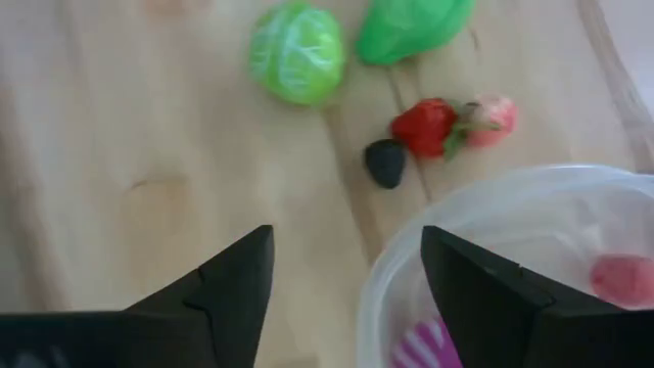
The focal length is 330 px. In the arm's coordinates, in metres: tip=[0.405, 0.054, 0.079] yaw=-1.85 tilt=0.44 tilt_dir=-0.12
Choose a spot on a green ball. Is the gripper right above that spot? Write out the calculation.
Green ball: at (296, 45)
Going straight down, the gripper lands at: (354, 227)
Error right in the picture ≈ -0.027 m
Error up in the picture ≈ 0.087 m
Picture right, in the arm's axes = (cos(yaw), sin(yaw)) = (cos(-1.85), sin(-1.85)) = (-0.276, -0.961)
Picture up, in the arm's axes = (-sin(yaw), cos(yaw)) = (0.961, -0.276)
Move = error right × picture right + error up × picture up = -0.027 × (-0.276, -0.961) + 0.087 × (0.961, -0.276) = (0.091, 0.002) m
Target = tip + move = (0.405, 0.054) + (0.091, 0.002) = (0.496, 0.056) m
Distance to move = √(0.091² + 0.002²) = 0.091 m
Lined up (within 0.02 m)? 0.091 ≥ 0.02, so no
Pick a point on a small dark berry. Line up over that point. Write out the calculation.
Small dark berry: at (384, 158)
Going straight down, the gripper lands at: (354, 227)
Error right in the picture ≈ 0.016 m
Error up in the picture ≈ 0.037 m
Picture right, in the arm's axes = (cos(yaw), sin(yaw)) = (cos(-1.85), sin(-1.85)) = (-0.276, -0.961)
Picture up, in the arm's axes = (-sin(yaw), cos(yaw)) = (0.961, -0.276)
Move = error right × picture right + error up × picture up = 0.016 × (-0.276, -0.961) + 0.037 × (0.961, -0.276) = (0.031, -0.026) m
Target = tip + move = (0.405, 0.054) + (0.031, -0.026) = (0.436, 0.028) m
Distance to move = √(0.031² + (-0.026)²) = 0.040 m
Lined up before moving (within 0.02 m)? 0.040 ≥ 0.02, so no
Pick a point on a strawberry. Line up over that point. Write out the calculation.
Strawberry: at (421, 127)
Going straight down, the gripper lands at: (354, 227)
Error right in the picture ≈ 0.035 m
Error up in the picture ≈ 0.053 m
Picture right, in the arm's axes = (cos(yaw), sin(yaw)) = (cos(-1.85), sin(-1.85)) = (-0.276, -0.961)
Picture up, in the arm's axes = (-sin(yaw), cos(yaw)) = (0.961, -0.276)
Move = error right × picture right + error up × picture up = 0.035 × (-0.276, -0.961) + 0.053 × (0.961, -0.276) = (0.041, -0.048) m
Target = tip + move = (0.405, 0.054) + (0.041, -0.048) = (0.446, 0.006) m
Distance to move = √(0.041² + (-0.048)²) = 0.063 m
Lined up before moving (within 0.02 m)? 0.063 ≥ 0.02, so no
